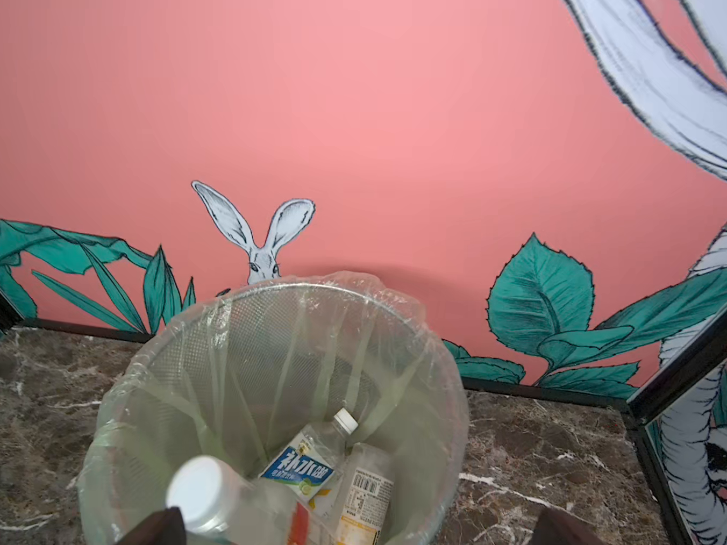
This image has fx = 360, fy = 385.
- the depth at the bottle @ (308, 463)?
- 412 mm
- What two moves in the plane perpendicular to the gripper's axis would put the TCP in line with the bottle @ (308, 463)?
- 50 mm to the left / 230 mm down
